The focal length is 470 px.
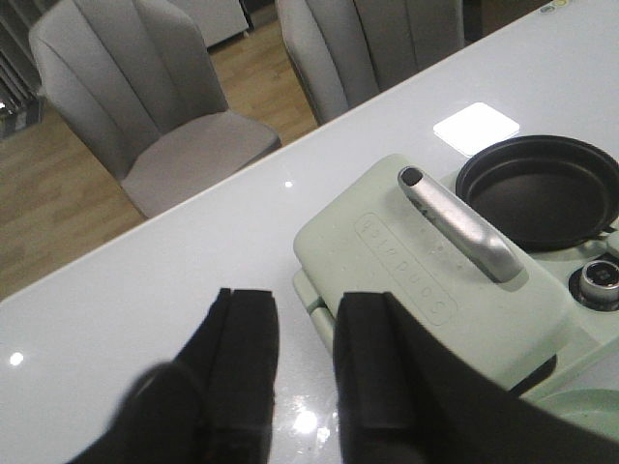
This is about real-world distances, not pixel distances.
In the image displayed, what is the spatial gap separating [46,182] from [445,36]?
89.17 inches

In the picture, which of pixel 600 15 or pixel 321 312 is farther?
pixel 600 15

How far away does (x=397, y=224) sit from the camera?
1.499 ft

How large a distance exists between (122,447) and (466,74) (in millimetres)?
855

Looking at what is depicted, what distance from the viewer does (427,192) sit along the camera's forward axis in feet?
1.355

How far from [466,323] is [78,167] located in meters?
2.651

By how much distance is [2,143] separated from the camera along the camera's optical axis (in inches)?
123.73

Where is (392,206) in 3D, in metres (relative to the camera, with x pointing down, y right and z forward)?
(-0.004, 0.081, 0.471)

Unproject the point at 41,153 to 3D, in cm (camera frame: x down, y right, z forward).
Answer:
(-34.4, -161.5, 286.9)

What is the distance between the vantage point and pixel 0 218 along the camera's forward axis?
248.8 cm

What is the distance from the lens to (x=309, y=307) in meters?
0.481

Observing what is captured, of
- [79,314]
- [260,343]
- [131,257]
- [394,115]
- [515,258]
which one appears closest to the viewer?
[260,343]

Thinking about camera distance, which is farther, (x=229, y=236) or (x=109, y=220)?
(x=109, y=220)

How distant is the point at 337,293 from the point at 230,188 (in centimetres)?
38.9

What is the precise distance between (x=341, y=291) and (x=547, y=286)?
0.177 m

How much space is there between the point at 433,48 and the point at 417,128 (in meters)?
0.629

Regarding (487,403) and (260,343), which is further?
(260,343)

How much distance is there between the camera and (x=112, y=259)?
2.466 feet

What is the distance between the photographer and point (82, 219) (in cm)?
225.4

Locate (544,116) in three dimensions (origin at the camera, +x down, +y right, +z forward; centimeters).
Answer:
(-13.7, 33.9, 69.5)

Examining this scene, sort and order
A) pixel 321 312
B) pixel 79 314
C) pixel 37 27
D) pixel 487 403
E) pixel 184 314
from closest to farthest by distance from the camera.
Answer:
pixel 487 403 < pixel 321 312 < pixel 184 314 < pixel 79 314 < pixel 37 27

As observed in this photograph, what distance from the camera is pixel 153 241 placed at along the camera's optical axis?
2.476 feet

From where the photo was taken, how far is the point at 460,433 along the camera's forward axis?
62mm
